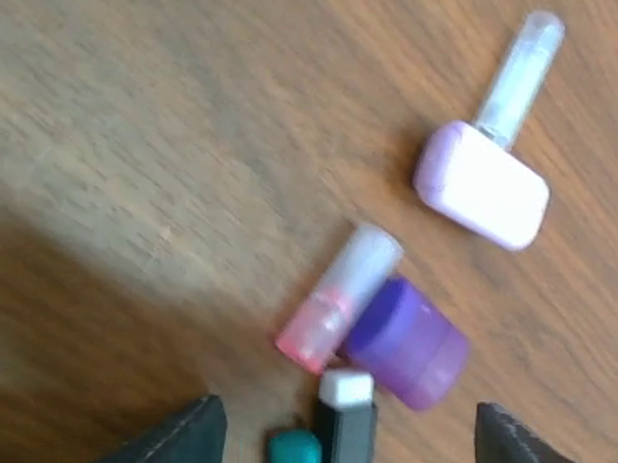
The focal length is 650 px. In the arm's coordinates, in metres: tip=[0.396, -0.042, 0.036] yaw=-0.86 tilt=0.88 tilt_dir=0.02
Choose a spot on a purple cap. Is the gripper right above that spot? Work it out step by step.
Purple cap: at (402, 339)
Spot straight below the gripper: (289, 389)
Gap right in the image: about 0.024 m
Gap up in the image: about 0.012 m
Image right, in the arm's axes = (cos(yaw), sin(yaw)) = (cos(-0.86), sin(-0.86)) = (0.652, -0.758)
Image up, in the arm's axes = (-sin(yaw), cos(yaw)) = (0.758, 0.652)
Move = gap right * image right + gap up * image up = 0.024 * (0.652, -0.758) + 0.012 * (0.758, 0.652) = (0.025, -0.010) m
Target = tip + move = (0.396, -0.042) + (0.025, -0.010) = (0.421, -0.052) m
Distance to move = sqrt(0.025^2 + (-0.010)^2) = 0.027 m
Lined up (within 0.02 m)? 0.027 >= 0.02, so no
